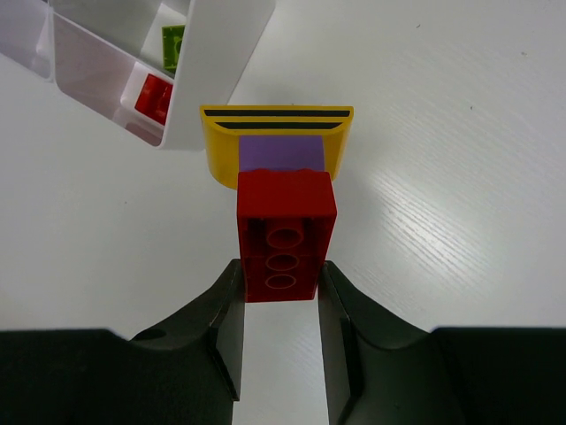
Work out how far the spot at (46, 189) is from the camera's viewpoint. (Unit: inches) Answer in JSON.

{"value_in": 13.1}

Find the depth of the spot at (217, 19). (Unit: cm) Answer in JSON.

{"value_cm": 20.8}

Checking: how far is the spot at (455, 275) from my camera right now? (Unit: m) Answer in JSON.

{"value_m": 0.281}

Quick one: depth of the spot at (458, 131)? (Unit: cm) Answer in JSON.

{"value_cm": 26.7}

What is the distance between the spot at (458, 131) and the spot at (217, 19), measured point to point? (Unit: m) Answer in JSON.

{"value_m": 0.191}

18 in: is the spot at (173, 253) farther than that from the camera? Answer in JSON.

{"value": false}

